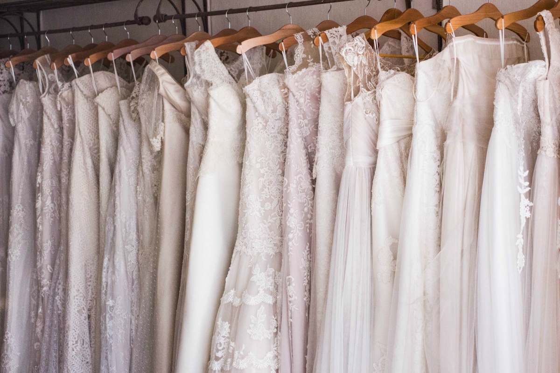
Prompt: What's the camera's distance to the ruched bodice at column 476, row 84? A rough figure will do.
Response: 89 in.

